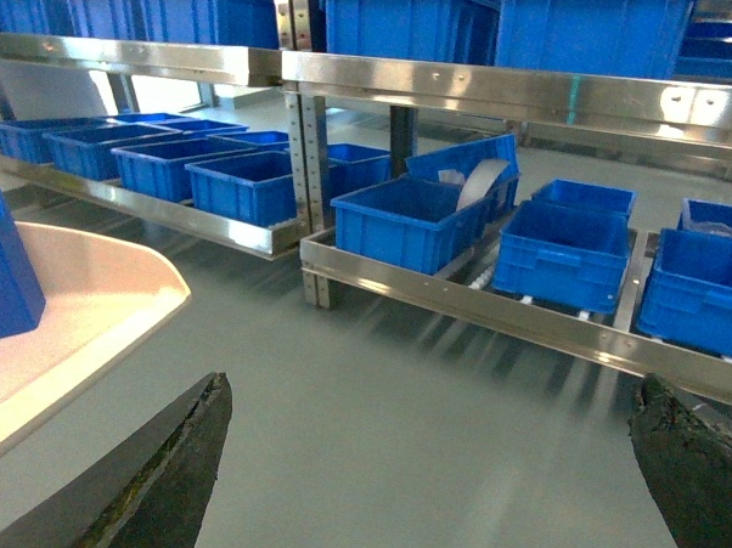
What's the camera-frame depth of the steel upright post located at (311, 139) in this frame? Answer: 150.6 centimeters
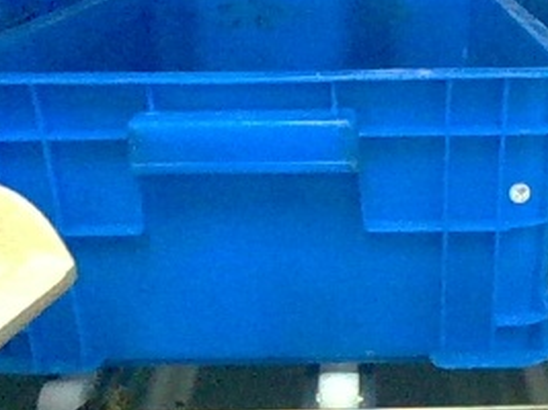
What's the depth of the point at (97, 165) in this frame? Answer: 41.0 centimeters
